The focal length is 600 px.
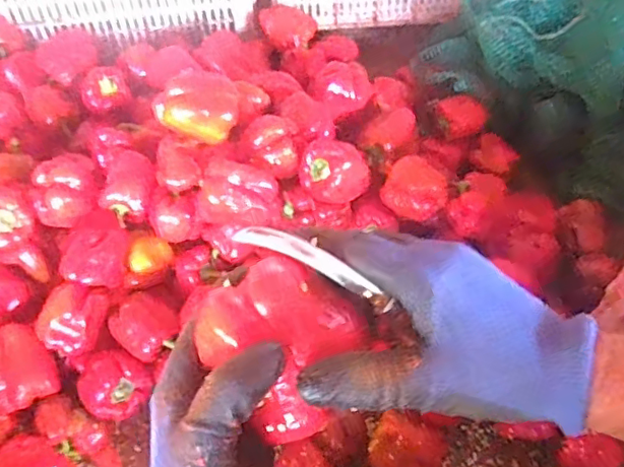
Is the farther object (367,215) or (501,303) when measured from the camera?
(367,215)

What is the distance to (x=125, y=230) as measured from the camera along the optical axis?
2.734 ft

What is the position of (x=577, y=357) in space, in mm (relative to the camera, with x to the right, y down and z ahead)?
(126, 59, 283)

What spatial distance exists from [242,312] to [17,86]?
0.97 m

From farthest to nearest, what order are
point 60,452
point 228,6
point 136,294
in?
1. point 228,6
2. point 136,294
3. point 60,452

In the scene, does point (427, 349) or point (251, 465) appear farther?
point (251, 465)

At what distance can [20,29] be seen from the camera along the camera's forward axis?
1128 mm

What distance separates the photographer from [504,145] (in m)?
1.08

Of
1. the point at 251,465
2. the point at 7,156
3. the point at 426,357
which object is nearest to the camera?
the point at 426,357

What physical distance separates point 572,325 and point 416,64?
3.001 feet

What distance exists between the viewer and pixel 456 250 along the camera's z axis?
0.32m

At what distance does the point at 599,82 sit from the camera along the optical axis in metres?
1.05

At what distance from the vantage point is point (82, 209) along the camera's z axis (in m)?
0.88

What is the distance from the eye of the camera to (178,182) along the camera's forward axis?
33.18 inches

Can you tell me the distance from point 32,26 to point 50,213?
50.3 centimetres

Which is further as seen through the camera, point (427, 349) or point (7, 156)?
point (7, 156)

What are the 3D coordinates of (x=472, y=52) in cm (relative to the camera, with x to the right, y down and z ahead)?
(30.1, -34.1, 112.3)

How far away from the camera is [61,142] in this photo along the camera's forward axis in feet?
3.49

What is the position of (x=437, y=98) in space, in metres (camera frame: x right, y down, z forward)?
(0.235, -0.252, 1.118)

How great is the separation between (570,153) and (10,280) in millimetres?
958

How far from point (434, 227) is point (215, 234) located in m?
0.34

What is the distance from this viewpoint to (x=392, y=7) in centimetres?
127.6

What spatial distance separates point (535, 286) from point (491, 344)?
0.65 metres
